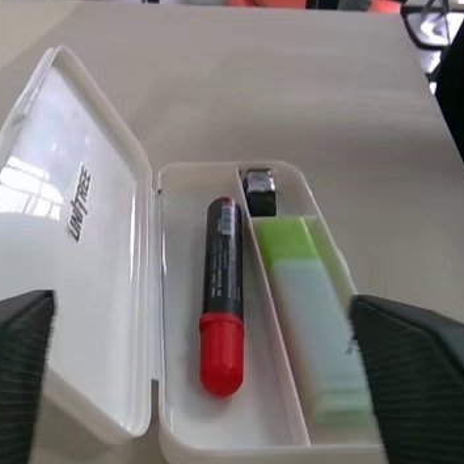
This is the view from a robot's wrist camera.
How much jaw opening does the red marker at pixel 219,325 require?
0.016 m
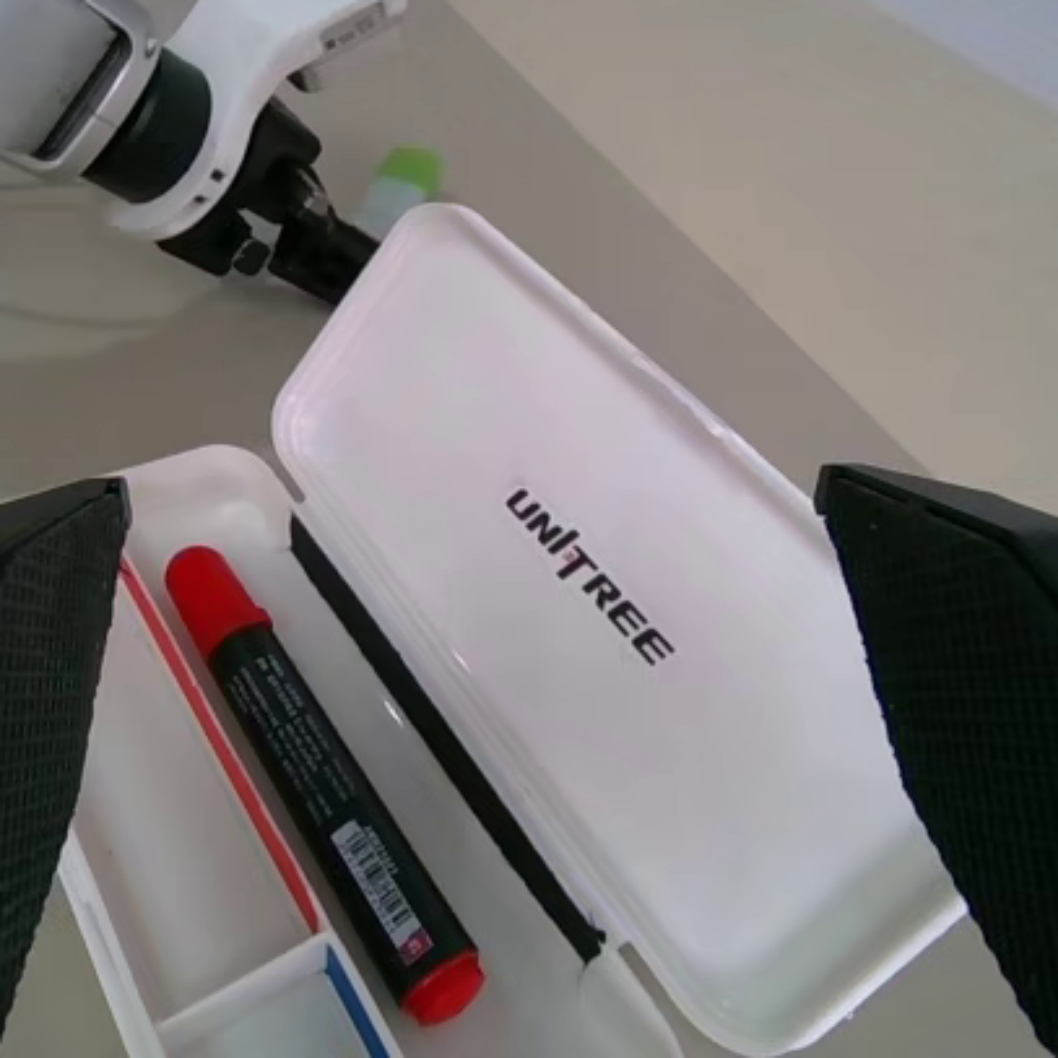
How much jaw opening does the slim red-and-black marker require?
0.018 m
